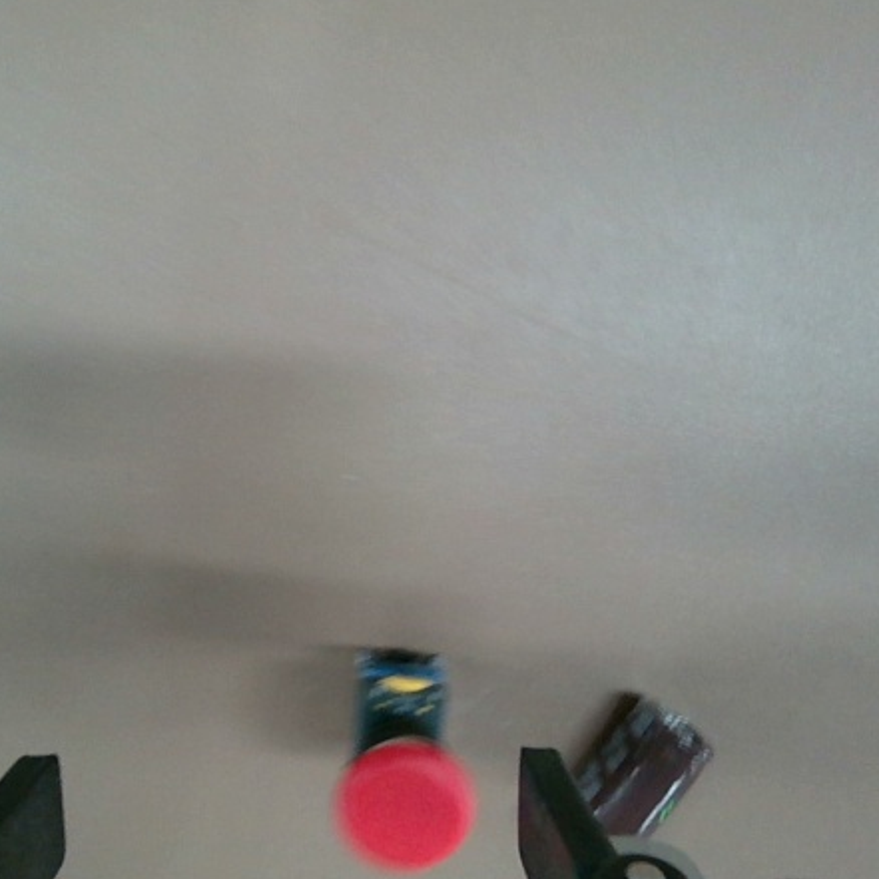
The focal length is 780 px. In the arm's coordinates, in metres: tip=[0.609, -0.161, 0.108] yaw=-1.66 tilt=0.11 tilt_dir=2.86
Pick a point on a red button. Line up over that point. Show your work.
Red button: pixel (405, 804)
Where the gripper would land: (321, 587)
Error right in the image ≈ 0.025 m
Error up in the image ≈ -0.038 m
Image right, in the arm's axes = (cos(yaw), sin(yaw)) = (cos(-1.66), sin(-1.66)) = (-0.089, -0.996)
Image up, in the arm's axes = (-sin(yaw), cos(yaw)) = (0.996, -0.089)
Move = error right × image right + error up × image up = 0.025 × (-0.089, -0.996) + (-0.038) × (0.996, -0.089) = (-0.040, -0.022) m
Goal = tip + move = (0.609, -0.161) + (-0.040, -0.022) = (0.569, -0.183) m
Length of the move = √((-0.040)² + (-0.022)²) = 0.046 m
Lined up before moving (within 0.02 m)? 0.046 ≥ 0.02, so no
